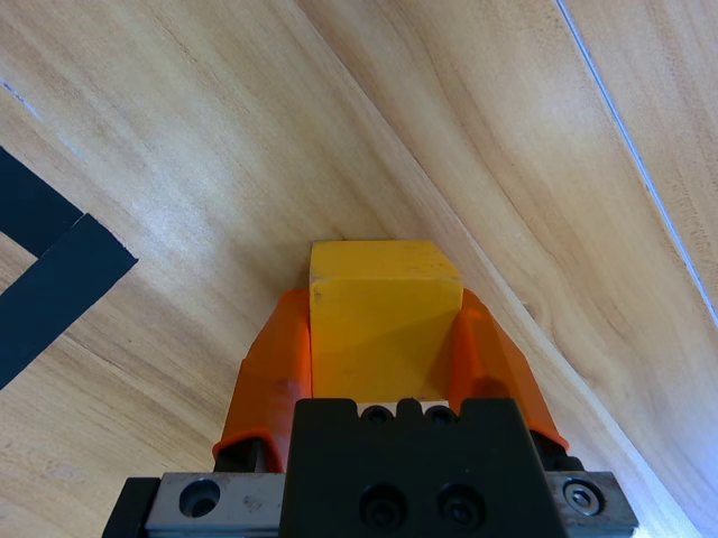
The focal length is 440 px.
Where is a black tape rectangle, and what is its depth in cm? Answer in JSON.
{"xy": [85, 260], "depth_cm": 13.4}
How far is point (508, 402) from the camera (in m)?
0.08
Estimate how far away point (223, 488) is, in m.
0.08
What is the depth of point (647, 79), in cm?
15.4
